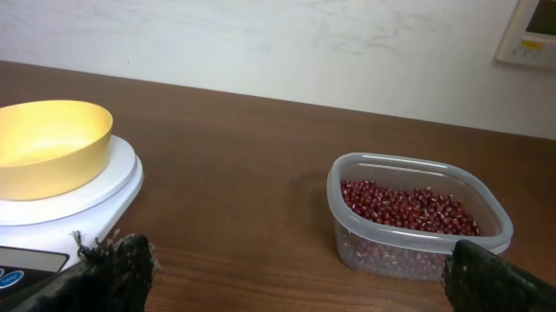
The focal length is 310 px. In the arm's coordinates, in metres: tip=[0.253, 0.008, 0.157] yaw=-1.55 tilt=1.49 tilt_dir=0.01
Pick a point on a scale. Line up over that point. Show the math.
Scale: pixel (39, 222)
Going straight down, the gripper lands: below the picture
Gap right in the picture ≈ -0.206 m
Gap up in the picture ≈ 0.123 m
Picture right, in the arm's axes = (cos(yaw), sin(yaw)) = (cos(-1.55), sin(-1.55)) = (0.021, -1.000)
Picture up, in the arm's axes = (-sin(yaw), cos(yaw)) = (1.000, 0.021)
Move = gap right × picture right + gap up × picture up = -0.206 × (0.021, -1.000) + 0.123 × (1.000, 0.021) = (0.119, 0.209) m
New position = tip + move = (0.253, 0.008) + (0.119, 0.209) = (0.372, 0.217) m
Length of the move = √(0.119² + 0.209²) = 0.241 m
Lined up to begin with (within 0.02 m)? 0.241 ≥ 0.02, so no
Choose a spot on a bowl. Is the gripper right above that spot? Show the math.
Bowl: pixel (54, 132)
Going straight down, the gripper lands: below the picture
Gap right in the picture ≈ -0.254 m
Gap up in the picture ≈ 0.220 m
Picture right, in the arm's axes = (cos(yaw), sin(yaw)) = (cos(-1.55), sin(-1.55)) = (0.021, -1.000)
Picture up, in the arm's axes = (-sin(yaw), cos(yaw)) = (1.000, 0.021)
Move = gap right × picture right + gap up × picture up = -0.254 × (0.021, -1.000) + 0.220 × (1.000, 0.021) = (0.215, 0.259) m
New position = tip + move = (0.253, 0.008) + (0.215, 0.259) = (0.468, 0.267) m
Length of the move = √(0.215² + 0.259²) = 0.337 m
Lined up (within 0.02 m)? 0.337 ≥ 0.02, so no
